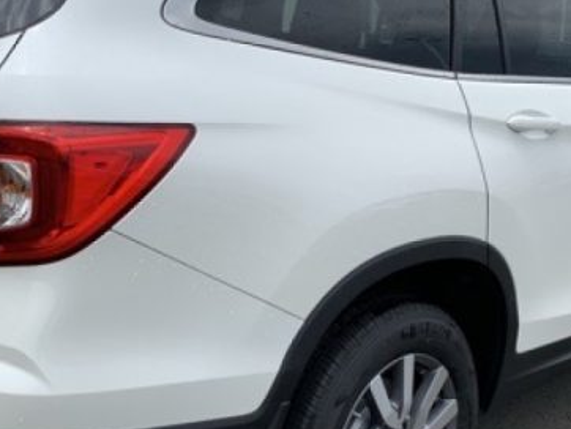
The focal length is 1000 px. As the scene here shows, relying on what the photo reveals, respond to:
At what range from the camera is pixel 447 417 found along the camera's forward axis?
9.03 feet

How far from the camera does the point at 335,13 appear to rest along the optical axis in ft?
8.12

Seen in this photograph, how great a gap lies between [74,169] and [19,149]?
0.11 metres

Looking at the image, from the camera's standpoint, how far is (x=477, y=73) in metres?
2.79

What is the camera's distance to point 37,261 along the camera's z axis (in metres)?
1.86

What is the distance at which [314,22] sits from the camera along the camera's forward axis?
7.91 ft

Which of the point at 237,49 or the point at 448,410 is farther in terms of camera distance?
the point at 448,410

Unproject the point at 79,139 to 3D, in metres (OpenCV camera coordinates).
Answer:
(-0.39, -0.14, 1.88)

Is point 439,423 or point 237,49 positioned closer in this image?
point 237,49

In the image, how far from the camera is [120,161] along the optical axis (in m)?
1.91

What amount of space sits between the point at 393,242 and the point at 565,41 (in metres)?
1.18

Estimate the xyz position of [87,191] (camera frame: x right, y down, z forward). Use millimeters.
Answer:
(-374, -43, 1883)

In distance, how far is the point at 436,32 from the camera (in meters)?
2.73

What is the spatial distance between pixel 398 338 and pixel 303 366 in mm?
356

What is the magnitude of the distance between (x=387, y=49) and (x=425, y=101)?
0.16 meters

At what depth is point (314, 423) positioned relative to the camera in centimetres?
232

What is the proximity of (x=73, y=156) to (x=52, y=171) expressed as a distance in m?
0.05

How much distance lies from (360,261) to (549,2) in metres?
1.33

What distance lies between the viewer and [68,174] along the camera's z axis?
1862mm

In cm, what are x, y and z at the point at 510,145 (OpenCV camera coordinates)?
(62, -19, 280)
